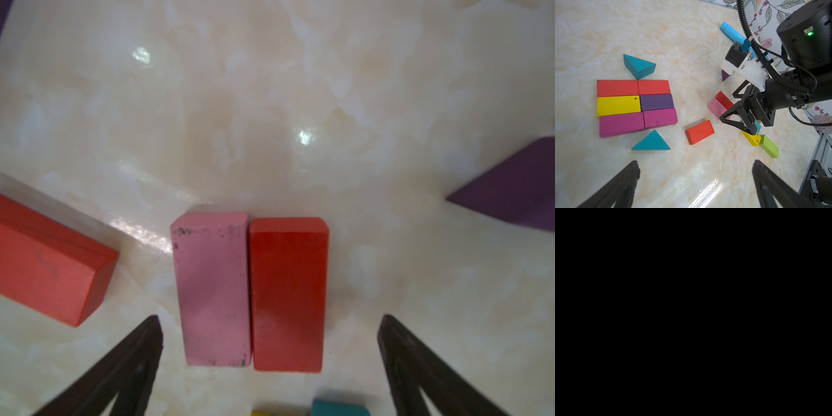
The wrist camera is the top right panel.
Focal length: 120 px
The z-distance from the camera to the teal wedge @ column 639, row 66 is 8.7 inches.
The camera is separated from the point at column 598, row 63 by 8.6 inches.
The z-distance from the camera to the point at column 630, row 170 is 3.4 inches.
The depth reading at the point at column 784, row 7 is 20.5 inches.
